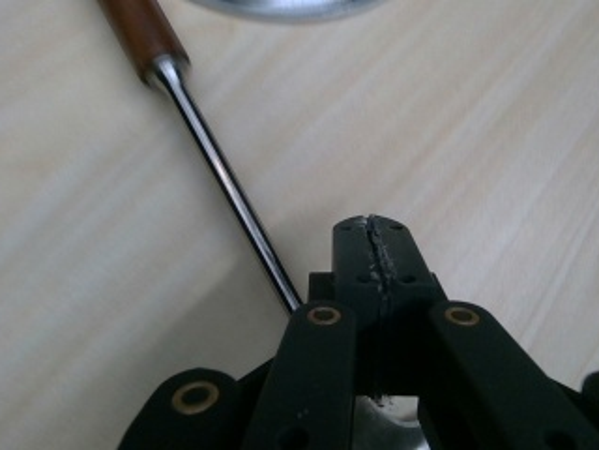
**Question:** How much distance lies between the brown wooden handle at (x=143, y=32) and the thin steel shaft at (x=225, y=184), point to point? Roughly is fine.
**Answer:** Roughly 6 cm in a straight line.

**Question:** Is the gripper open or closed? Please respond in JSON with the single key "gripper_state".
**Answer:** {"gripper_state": "closed"}

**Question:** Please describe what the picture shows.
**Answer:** The picture shows a black robotic gripper above a light wood-grain surface, with a metal-shafted utensil or tool with a brown handle lying beside it and part of a shiny metallic object at the top edge.

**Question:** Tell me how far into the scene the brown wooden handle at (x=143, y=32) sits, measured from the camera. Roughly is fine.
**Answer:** About 14 cm from the camera.

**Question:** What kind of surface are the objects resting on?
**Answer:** The objects are resting on a pale surface with a light wood-grain appearance.

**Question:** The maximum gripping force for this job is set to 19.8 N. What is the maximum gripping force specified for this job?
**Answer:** 19.8 N

